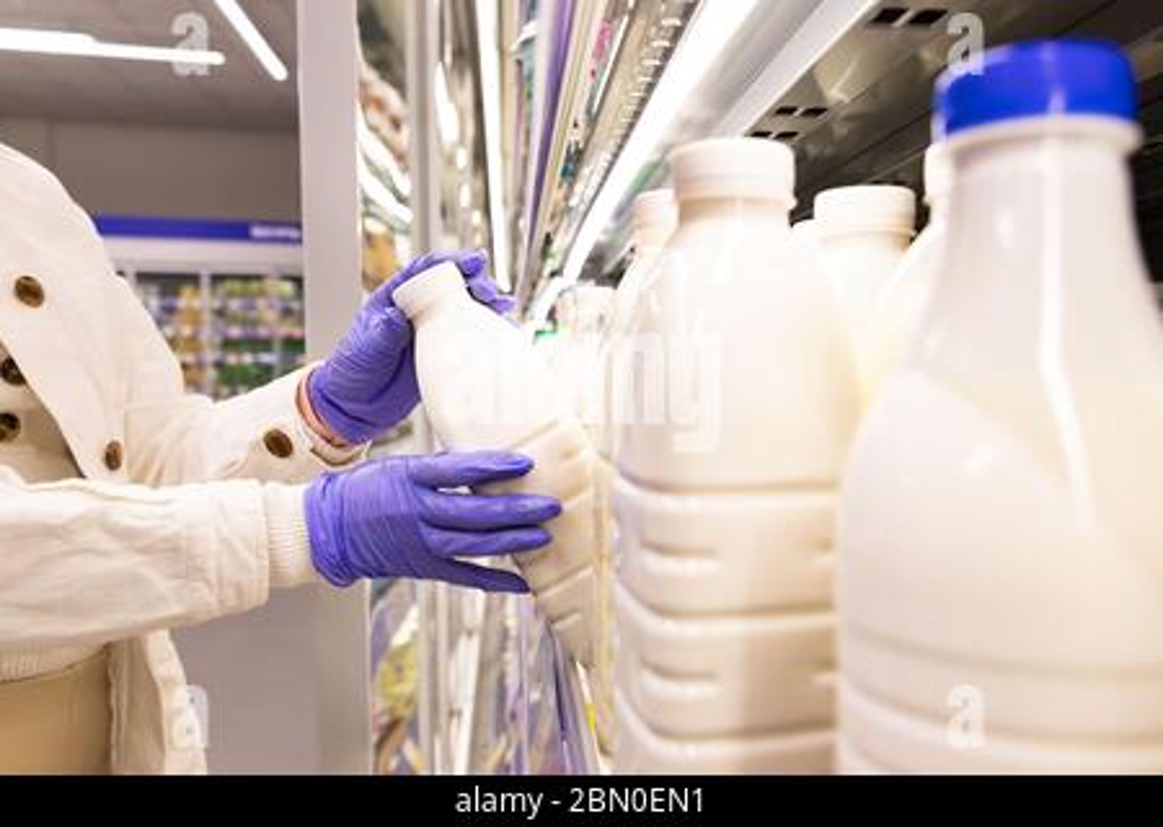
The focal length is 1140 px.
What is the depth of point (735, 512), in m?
0.348
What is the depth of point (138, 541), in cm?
66.1
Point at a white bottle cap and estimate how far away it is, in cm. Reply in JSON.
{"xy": [735, 169], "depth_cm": 36.7}
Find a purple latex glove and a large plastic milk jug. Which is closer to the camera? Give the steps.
Purple latex glove: pixel (425, 520), depth ≈ 66.2 cm
Large plastic milk jug: pixel (730, 481), depth ≈ 34.8 cm
Compare the depths: 34.8 < 66.2
Closer to the camera: large plastic milk jug
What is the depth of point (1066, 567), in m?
0.292
